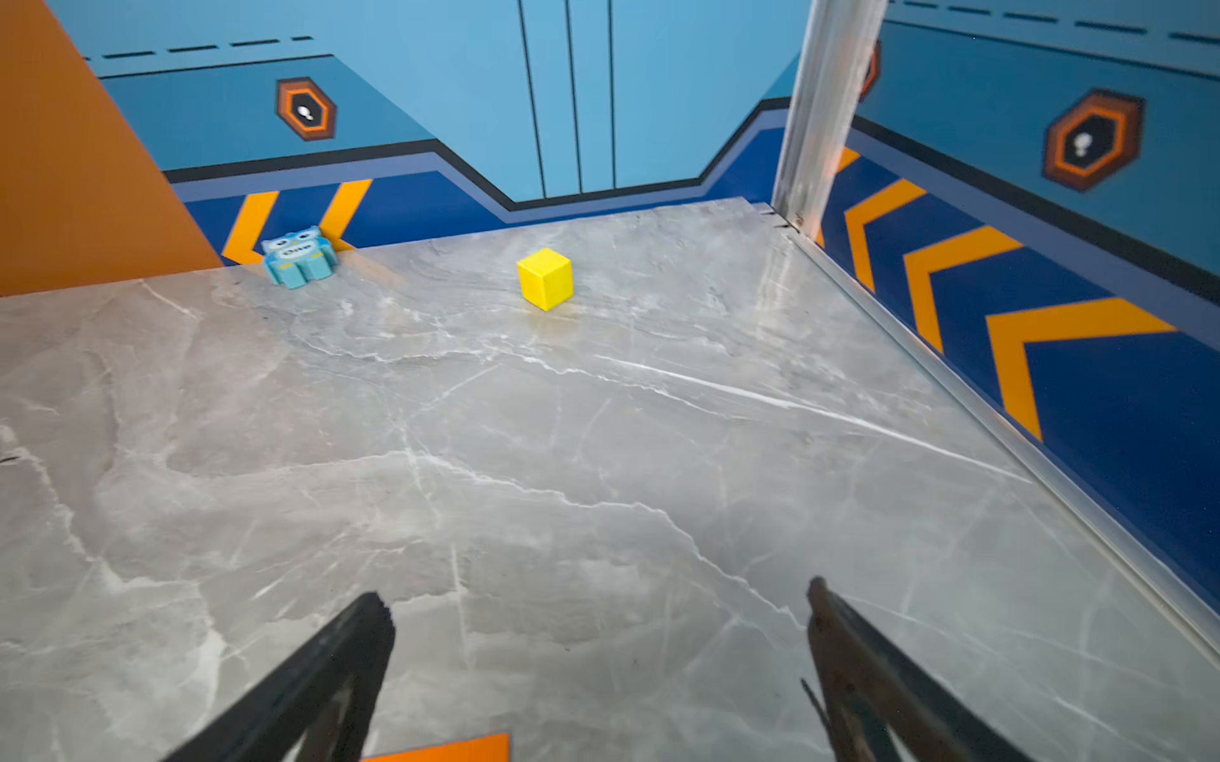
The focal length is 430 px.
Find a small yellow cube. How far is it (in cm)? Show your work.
Pixel: (544, 271)
Edges: (521, 284), (572, 274)
Size in pixels = √((572 − 521)² + (284 − 274)²) = 52 px
True size ≈ 3.9 cm
Depth = focal length × true size / size in pixels = 430 × 3.9 / 52 = 32.2 cm
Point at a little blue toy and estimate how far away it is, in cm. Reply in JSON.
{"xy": [298, 258], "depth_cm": 37.0}
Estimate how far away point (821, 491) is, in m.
0.211
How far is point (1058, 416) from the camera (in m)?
0.261
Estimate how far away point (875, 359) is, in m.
0.274
